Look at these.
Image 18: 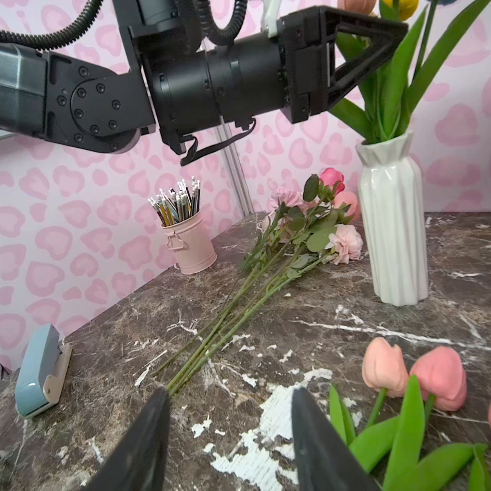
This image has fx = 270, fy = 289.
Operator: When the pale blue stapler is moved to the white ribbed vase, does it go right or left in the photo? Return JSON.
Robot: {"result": "right"}
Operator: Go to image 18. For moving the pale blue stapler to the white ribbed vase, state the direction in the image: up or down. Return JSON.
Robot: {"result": "up"}
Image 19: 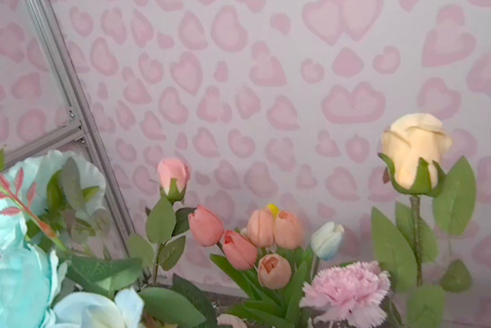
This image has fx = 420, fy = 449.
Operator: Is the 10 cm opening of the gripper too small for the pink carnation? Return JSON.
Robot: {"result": false}
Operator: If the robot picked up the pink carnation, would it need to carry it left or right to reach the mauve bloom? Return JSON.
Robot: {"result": "left"}
